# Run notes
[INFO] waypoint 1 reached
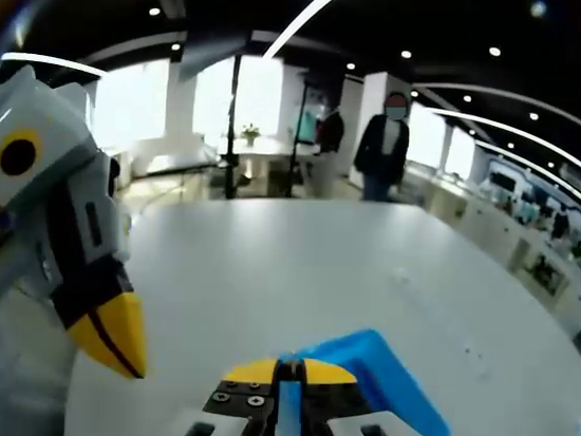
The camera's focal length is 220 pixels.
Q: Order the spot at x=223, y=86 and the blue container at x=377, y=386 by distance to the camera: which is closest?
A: The blue container at x=377, y=386
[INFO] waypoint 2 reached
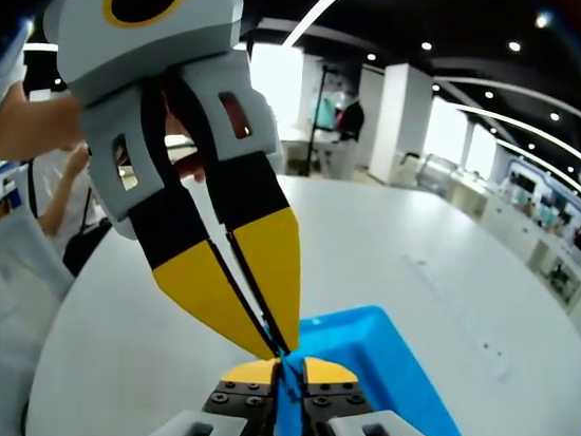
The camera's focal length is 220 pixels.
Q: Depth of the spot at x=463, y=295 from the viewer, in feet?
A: 1.0ft
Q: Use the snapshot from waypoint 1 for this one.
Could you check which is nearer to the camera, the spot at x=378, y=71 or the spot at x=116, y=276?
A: The spot at x=116, y=276
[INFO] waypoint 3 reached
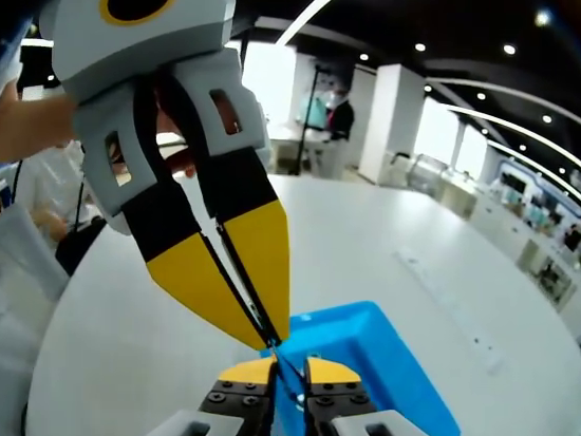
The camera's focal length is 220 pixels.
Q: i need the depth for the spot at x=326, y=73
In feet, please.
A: 4.8ft
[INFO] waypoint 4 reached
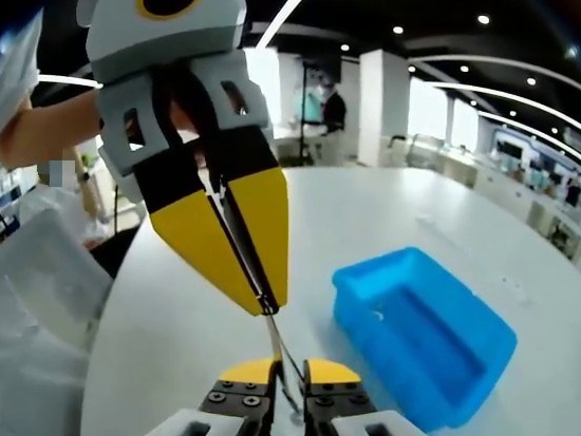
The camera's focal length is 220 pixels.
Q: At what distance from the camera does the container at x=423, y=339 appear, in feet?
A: 0.6ft
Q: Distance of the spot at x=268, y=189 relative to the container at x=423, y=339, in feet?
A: 0.7ft
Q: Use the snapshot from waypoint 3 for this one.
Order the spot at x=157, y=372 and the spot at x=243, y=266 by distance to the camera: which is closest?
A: The spot at x=243, y=266
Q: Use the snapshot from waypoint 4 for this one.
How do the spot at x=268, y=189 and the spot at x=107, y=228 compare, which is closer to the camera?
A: The spot at x=268, y=189
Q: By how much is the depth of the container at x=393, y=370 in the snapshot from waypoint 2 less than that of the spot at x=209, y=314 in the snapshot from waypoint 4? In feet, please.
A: 0.2ft
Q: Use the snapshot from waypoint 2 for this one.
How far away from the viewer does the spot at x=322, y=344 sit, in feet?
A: 0.6ft
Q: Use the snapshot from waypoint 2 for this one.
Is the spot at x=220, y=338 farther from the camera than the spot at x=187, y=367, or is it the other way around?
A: The spot at x=220, y=338
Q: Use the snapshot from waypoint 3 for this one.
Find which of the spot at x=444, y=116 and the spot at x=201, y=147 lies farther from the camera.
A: The spot at x=444, y=116
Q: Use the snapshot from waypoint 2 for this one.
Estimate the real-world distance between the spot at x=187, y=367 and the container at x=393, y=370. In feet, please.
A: 0.7ft
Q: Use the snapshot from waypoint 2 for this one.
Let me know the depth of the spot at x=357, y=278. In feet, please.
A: 1.1ft
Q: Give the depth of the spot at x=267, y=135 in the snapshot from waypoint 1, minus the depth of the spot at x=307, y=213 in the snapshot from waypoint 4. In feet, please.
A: 9.6ft
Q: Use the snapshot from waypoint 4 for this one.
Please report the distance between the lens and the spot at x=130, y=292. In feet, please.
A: 0.8ft
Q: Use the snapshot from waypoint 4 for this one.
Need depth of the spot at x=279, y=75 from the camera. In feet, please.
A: 9.9ft
